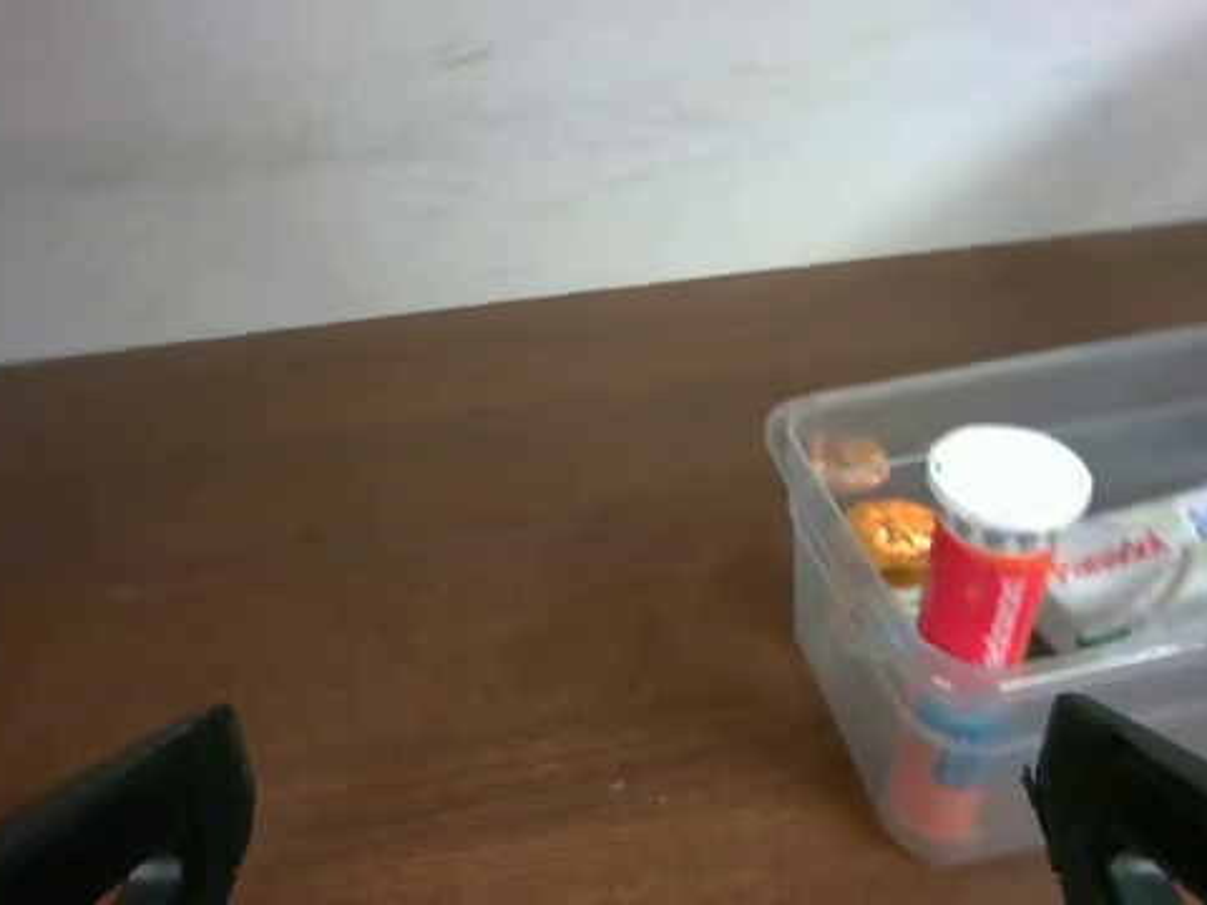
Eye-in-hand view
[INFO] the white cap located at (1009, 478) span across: 3.5 cm
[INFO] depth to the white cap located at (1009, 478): 18.3 cm
